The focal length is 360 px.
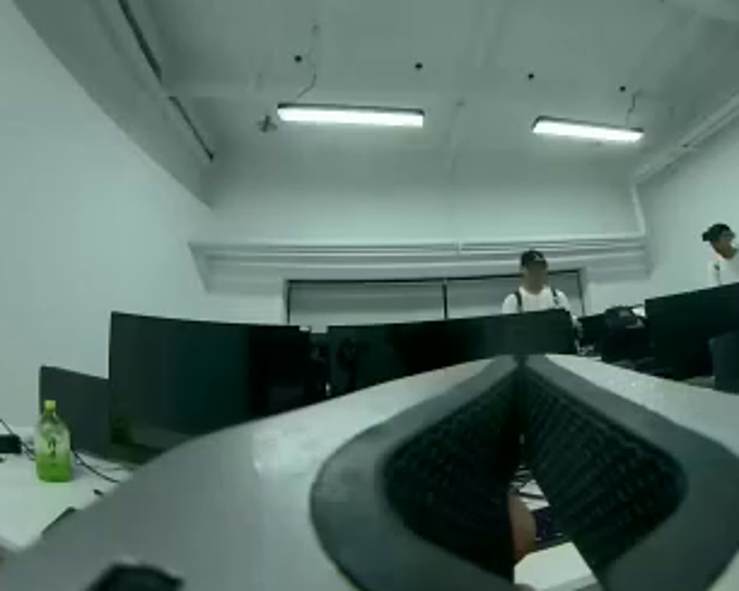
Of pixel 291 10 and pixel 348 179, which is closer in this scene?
pixel 291 10

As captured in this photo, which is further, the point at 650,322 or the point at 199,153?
the point at 199,153

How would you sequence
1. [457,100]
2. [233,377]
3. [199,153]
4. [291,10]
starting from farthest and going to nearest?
1. [199,153]
2. [457,100]
3. [291,10]
4. [233,377]

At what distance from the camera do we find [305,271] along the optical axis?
14.197 ft

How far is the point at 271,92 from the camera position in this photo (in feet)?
10.35

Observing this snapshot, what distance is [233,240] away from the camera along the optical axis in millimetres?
4063

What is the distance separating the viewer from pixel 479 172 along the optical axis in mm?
4063

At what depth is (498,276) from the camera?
4.32 meters

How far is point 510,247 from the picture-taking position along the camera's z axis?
3836mm

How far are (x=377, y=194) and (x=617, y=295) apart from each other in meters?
3.32

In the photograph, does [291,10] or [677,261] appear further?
[677,261]

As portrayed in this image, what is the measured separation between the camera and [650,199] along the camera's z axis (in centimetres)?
367.8

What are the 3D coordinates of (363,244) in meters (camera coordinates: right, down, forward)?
(-0.072, -0.518, 3.926)

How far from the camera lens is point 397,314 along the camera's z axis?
4.47 metres

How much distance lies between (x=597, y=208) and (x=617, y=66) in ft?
6.43

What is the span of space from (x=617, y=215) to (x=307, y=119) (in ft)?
12.55

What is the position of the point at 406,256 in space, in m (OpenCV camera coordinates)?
(0.394, -0.410, 4.051)

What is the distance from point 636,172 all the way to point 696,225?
3.558ft

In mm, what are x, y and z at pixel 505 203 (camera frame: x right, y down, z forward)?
(1570, -1046, 4016)

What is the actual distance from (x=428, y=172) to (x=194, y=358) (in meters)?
3.66

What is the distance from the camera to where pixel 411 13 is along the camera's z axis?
2.28 metres

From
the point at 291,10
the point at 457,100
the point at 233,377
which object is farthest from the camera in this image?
the point at 457,100

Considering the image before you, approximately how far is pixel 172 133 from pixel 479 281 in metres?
3.71
